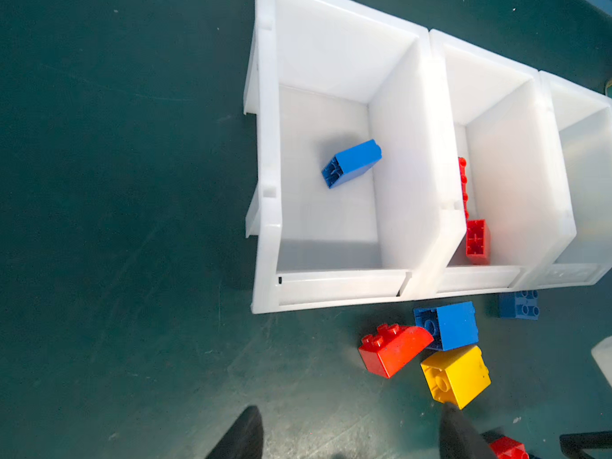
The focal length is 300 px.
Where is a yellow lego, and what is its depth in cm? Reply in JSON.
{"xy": [454, 370], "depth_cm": 23.2}
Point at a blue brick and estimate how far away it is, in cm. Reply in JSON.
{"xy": [449, 322], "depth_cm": 23.6}
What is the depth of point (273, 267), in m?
0.163
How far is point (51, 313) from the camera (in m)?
0.165
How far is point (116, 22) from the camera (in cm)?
20.2
